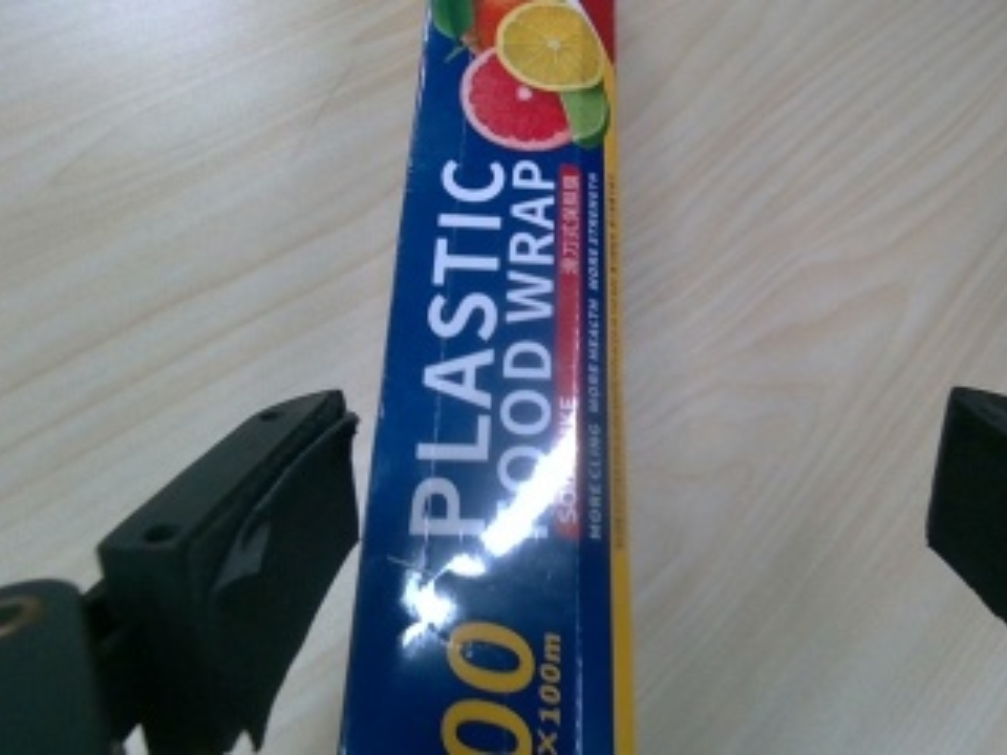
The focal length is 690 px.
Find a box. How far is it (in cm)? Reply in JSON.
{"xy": [492, 643], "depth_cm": 11.7}
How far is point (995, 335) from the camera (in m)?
0.241
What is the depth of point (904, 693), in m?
0.187
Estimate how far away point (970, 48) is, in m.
0.298
